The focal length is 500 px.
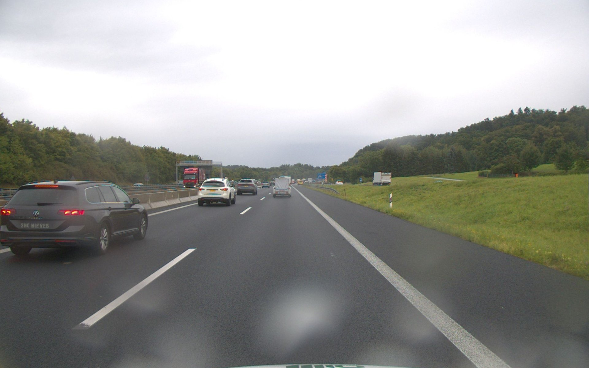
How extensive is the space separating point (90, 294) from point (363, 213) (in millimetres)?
18829

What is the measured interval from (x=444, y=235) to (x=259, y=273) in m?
7.79

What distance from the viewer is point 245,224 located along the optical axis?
17.7 m

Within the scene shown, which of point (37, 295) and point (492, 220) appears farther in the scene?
point (492, 220)

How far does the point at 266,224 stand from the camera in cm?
1766

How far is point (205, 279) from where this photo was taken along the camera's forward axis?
7732 mm

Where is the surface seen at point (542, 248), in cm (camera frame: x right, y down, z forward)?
(539, 142, 1099)

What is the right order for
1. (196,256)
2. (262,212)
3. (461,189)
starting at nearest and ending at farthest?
(196,256) < (262,212) < (461,189)

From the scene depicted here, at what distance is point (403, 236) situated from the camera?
14076 millimetres

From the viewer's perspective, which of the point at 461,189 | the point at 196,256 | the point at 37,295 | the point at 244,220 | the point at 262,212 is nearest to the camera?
the point at 37,295

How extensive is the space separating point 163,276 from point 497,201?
19.2 meters

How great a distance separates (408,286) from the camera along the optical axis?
24.1 feet

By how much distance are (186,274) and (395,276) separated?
11.4ft

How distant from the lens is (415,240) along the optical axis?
13.2 m

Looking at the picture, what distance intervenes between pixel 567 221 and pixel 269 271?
38.7ft

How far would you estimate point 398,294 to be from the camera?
6817mm

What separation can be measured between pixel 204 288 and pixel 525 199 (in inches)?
740

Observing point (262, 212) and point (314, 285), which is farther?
point (262, 212)

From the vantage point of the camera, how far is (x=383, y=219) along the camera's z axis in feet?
66.7

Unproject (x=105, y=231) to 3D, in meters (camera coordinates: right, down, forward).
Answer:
(-3.99, 1.00, 10.19)

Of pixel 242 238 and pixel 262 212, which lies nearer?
pixel 242 238

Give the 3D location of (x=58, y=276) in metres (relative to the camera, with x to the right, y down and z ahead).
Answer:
(-3.96, 1.50, 8.14)

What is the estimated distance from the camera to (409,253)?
1080cm
